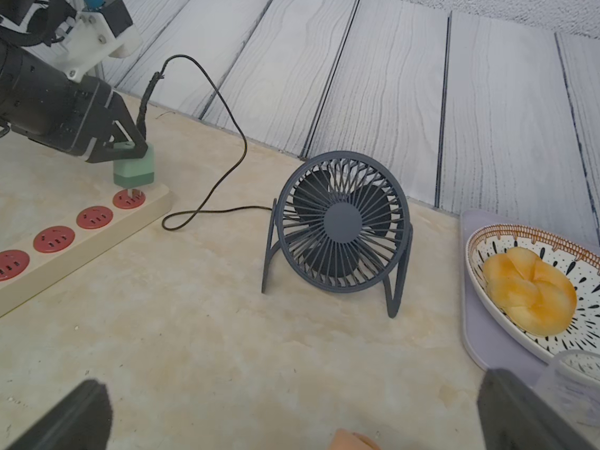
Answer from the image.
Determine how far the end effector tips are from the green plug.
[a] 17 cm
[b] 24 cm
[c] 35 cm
c
